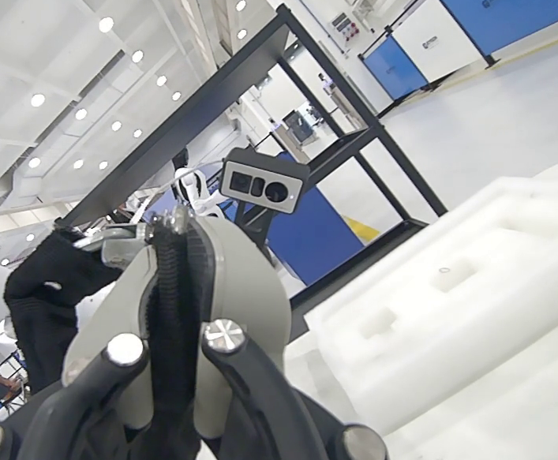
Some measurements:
Input: Which one is closer up, pixel (437, 168) or pixel (496, 81)?
Output: pixel (437, 168)
Input: What is the distance between the camera and pixel (409, 244)?
Output: approx. 0.51 m
Input: Could you check which is nearer to the camera, pixel (514, 35) or pixel (477, 295)?
Output: pixel (477, 295)
Input: For this image, determine the depth of pixel (149, 66).
Output: approx. 6.11 m
Input: What's the range from the camera to pixel (123, 104)?
Output: approx. 6.14 m
